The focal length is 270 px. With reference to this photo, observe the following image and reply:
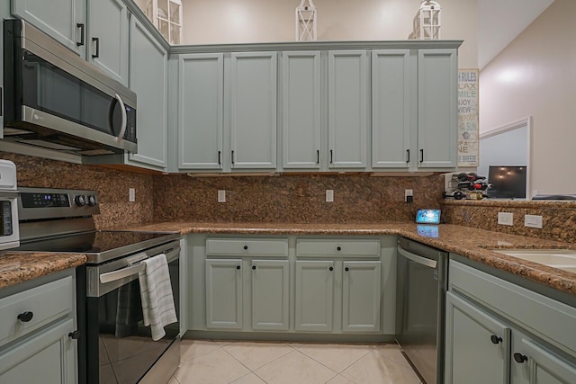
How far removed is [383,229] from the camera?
2.06 meters

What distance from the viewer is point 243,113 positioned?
7.64 ft

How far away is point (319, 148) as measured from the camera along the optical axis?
230 centimetres

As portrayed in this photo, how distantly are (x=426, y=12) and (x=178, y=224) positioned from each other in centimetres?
291

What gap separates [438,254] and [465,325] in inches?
13.7

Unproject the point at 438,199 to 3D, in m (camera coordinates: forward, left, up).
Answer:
(2.59, -1.46, -0.07)

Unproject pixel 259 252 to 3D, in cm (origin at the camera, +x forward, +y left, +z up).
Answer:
(207, 22, -47)

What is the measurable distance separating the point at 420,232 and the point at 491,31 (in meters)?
4.17

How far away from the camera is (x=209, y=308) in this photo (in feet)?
6.83

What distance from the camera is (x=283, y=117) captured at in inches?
90.5

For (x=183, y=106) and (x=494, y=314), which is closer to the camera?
(x=494, y=314)

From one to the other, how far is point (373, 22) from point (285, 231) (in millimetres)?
2239

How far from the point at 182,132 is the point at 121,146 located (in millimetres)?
816

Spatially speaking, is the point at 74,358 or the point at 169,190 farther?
the point at 169,190

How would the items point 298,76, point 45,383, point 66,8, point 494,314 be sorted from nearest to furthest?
point 45,383
point 494,314
point 66,8
point 298,76

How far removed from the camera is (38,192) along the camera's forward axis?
4.71 feet

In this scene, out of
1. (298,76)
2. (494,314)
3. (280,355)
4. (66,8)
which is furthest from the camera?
(298,76)

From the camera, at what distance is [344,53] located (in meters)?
2.27

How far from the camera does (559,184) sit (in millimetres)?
3486

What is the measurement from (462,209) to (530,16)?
3.60 metres

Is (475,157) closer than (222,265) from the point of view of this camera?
No

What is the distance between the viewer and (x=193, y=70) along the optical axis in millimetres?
2357

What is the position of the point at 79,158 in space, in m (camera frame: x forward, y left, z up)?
(1.75, 1.37, 0.22)
